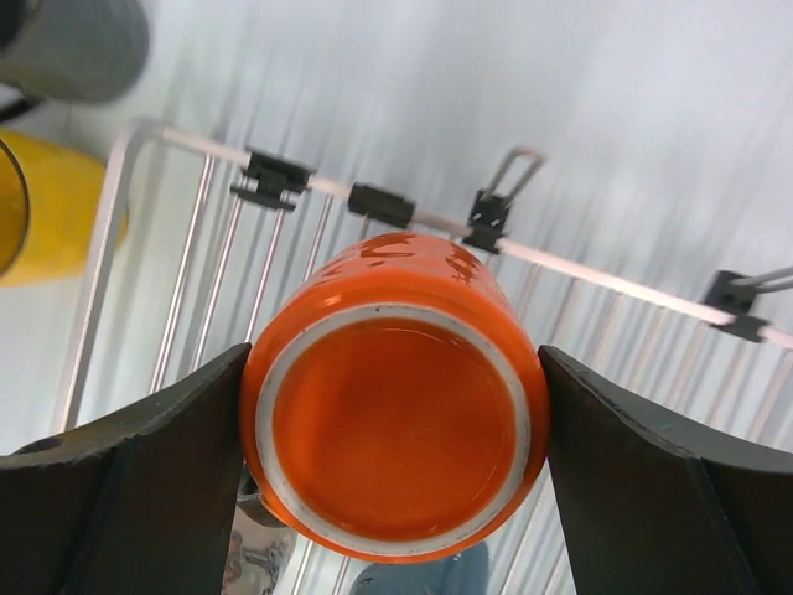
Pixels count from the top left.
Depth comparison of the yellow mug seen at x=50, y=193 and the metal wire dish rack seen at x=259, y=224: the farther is the metal wire dish rack.
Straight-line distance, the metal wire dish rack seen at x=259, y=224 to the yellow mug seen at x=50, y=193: 110 millimetres.
